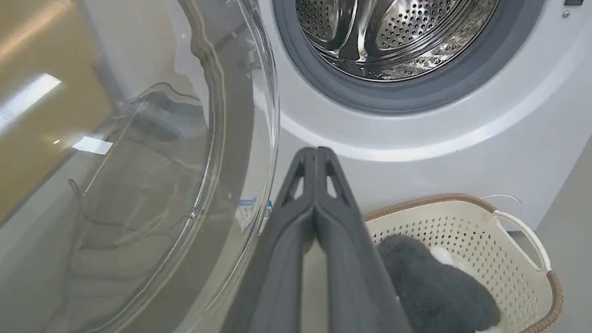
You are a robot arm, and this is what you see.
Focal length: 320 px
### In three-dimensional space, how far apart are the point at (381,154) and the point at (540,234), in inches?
~16.7in

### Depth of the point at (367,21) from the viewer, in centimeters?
~74.2cm

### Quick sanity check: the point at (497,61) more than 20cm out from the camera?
yes

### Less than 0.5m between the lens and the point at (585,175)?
no

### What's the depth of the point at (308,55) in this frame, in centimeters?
~43.3cm

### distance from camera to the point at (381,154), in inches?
~20.6in

